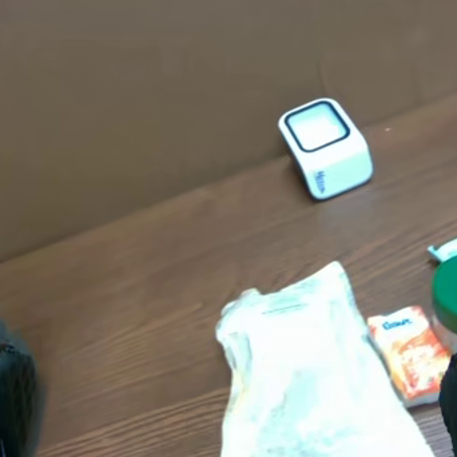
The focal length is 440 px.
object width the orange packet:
2 inches
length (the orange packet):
3 inches
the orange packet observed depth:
14 inches
